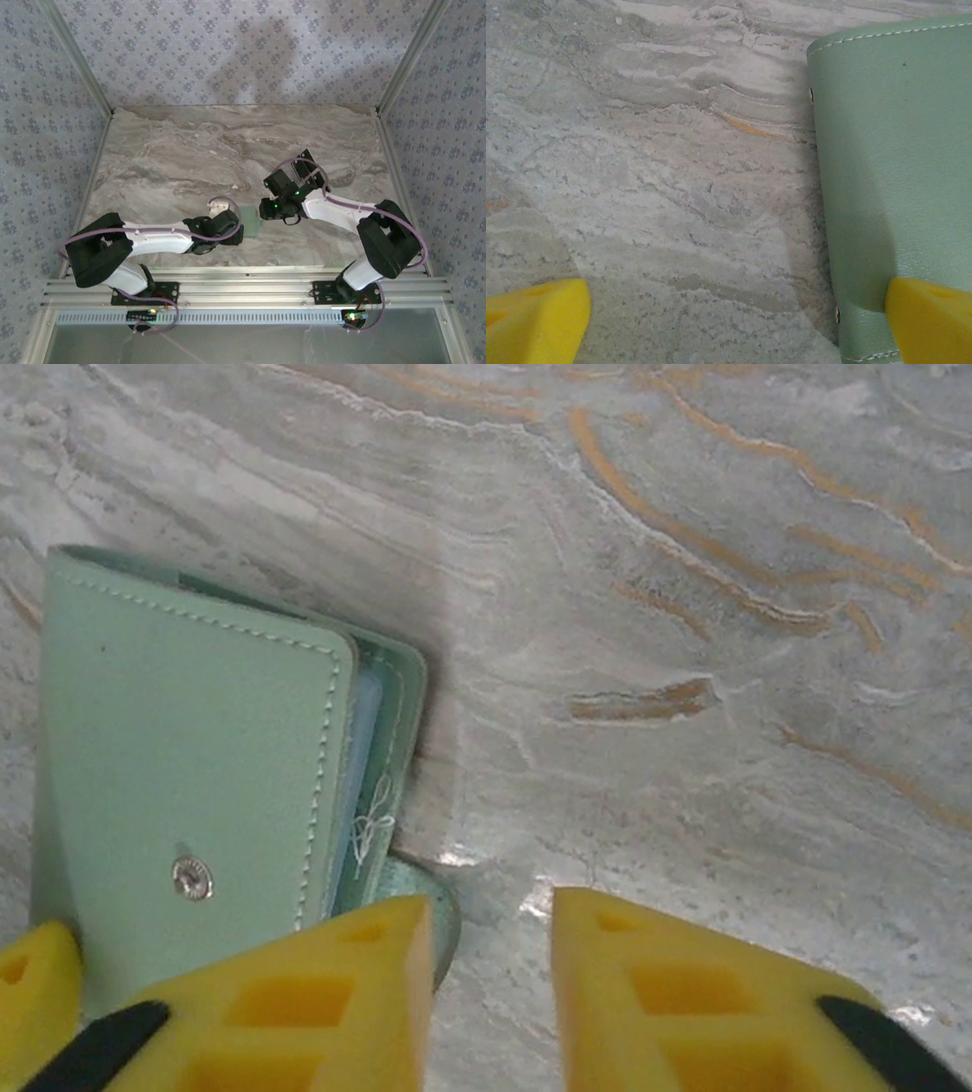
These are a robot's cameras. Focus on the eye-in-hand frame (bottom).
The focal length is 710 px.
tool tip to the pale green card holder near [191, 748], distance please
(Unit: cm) 6.3 centimeters
